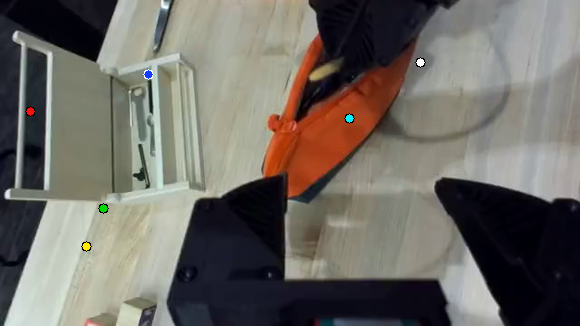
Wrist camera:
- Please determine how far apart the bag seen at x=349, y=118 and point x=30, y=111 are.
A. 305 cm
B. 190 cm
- B. 190 cm
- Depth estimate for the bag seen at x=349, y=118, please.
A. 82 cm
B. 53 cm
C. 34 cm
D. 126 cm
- C. 34 cm
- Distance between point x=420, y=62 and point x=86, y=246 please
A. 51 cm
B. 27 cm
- A. 51 cm
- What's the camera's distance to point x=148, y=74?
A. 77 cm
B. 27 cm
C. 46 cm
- C. 46 cm
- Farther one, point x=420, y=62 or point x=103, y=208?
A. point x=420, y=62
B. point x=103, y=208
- B. point x=103, y=208
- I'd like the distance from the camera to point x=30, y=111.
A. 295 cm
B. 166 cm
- B. 166 cm
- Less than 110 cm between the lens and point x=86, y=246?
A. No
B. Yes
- B. Yes
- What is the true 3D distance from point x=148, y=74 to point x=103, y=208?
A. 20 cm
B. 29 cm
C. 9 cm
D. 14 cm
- A. 20 cm
